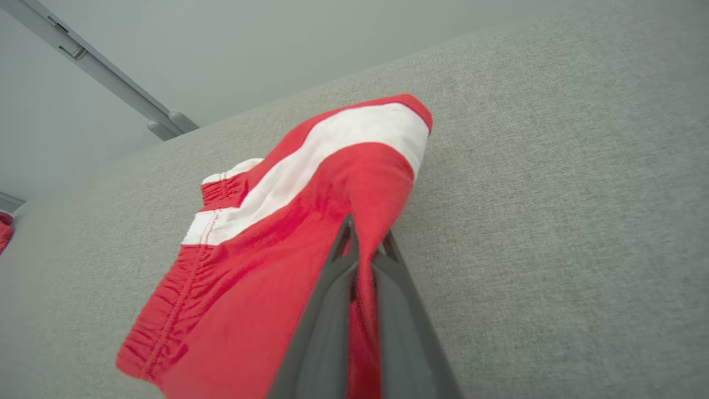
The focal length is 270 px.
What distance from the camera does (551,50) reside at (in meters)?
0.197

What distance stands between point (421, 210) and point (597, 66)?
6.37 inches

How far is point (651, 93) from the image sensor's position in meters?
0.159

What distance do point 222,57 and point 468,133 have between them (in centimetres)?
52.3

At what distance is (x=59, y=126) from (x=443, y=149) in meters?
0.963

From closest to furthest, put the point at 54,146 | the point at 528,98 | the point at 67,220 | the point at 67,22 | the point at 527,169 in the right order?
1. the point at 527,169
2. the point at 528,98
3. the point at 67,220
4. the point at 67,22
5. the point at 54,146

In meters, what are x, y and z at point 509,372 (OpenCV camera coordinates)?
(0.067, 0.074, 0.114)

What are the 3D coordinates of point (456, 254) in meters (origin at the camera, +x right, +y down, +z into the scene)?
(0.053, 0.029, 0.142)

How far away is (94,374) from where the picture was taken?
168 millimetres

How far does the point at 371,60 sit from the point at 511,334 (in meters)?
0.508

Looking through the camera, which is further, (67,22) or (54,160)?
(54,160)

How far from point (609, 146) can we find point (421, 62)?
14.5 centimetres

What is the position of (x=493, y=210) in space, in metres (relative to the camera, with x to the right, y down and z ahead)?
(0.076, 0.007, 0.149)

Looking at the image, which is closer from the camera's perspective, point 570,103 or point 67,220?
point 570,103

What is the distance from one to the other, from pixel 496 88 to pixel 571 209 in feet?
0.325

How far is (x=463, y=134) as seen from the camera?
178 mm

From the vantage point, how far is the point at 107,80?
55.6 cm

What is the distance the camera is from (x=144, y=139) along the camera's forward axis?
2.347 ft

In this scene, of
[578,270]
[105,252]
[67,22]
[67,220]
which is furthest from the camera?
[67,22]

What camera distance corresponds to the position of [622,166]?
0.464 feet

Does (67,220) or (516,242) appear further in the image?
(67,220)

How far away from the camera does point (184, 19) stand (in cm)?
45.3

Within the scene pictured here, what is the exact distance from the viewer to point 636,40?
0.184 m
